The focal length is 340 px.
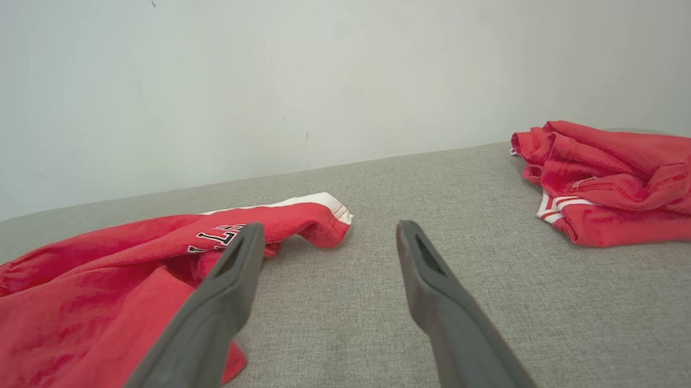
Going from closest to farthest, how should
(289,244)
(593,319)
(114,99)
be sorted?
(593,319) → (289,244) → (114,99)

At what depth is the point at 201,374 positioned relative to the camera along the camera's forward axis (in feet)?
0.20

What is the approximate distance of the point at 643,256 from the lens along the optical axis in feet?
0.71

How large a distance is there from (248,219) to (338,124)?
37.6 centimetres

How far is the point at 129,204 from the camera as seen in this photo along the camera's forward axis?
0.44 metres

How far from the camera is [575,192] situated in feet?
0.88

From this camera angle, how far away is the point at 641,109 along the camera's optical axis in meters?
0.55

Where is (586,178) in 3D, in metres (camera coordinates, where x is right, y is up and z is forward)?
(0.203, 0.013, 0.281)

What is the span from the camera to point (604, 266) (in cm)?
21.4

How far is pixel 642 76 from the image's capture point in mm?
530

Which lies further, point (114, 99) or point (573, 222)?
point (114, 99)

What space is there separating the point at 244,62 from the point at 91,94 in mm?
293

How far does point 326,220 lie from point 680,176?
0.24 metres

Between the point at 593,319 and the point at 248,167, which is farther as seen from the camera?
the point at 248,167

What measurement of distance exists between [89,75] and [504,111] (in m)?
0.71

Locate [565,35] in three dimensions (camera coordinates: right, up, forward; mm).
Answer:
(330, 238, 515)

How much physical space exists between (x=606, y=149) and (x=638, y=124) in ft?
1.29

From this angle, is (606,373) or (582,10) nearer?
(606,373)

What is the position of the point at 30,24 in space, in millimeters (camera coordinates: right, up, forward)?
(-525, 285, 550)

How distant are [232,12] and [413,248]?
21.97 inches

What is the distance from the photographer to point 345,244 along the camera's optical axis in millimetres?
275

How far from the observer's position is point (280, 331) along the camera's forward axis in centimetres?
20.7

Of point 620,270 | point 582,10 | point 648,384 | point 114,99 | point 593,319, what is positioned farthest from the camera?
point 114,99
